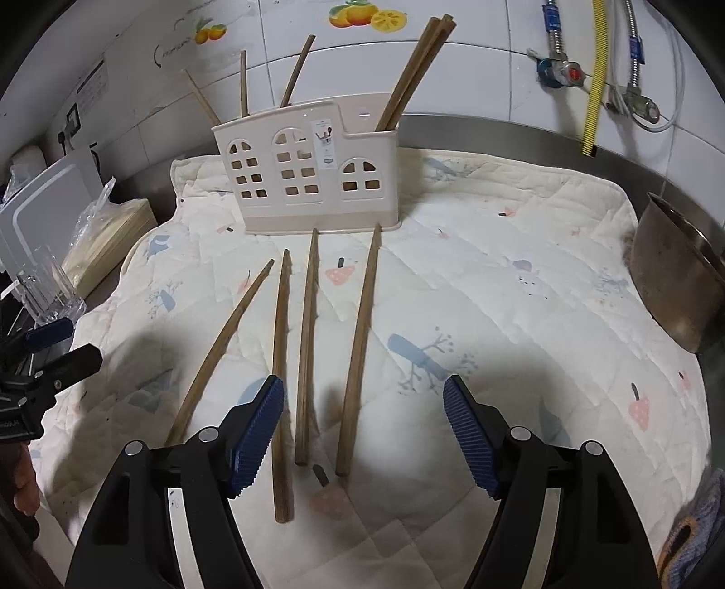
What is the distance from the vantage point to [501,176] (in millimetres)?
299

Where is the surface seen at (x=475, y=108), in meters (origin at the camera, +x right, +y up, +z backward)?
(0.149, 0.263, -0.275)

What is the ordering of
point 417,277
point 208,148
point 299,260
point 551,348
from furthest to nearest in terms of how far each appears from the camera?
point 208,148
point 299,260
point 417,277
point 551,348

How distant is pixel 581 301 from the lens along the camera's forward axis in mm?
191

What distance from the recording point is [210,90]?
0.29 m

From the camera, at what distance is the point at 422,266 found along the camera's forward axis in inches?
9.49

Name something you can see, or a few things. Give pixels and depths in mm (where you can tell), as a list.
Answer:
- metal bowl [675,281]
- glass mug [45,286]
- cream utensil holder [308,172]: 249 mm

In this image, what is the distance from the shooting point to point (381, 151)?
228 millimetres

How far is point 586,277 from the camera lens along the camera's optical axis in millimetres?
212

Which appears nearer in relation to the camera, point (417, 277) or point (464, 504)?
point (464, 504)

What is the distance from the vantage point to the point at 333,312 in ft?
0.69

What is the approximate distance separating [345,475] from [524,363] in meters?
0.13

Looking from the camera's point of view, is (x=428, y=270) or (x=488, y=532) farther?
(x=428, y=270)

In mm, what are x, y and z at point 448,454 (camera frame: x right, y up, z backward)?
(46, -77, -127)

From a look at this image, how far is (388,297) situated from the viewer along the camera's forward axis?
21.5cm

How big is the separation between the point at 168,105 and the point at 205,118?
101 millimetres

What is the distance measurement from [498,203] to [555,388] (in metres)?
0.25

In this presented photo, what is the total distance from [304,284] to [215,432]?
0.572 feet
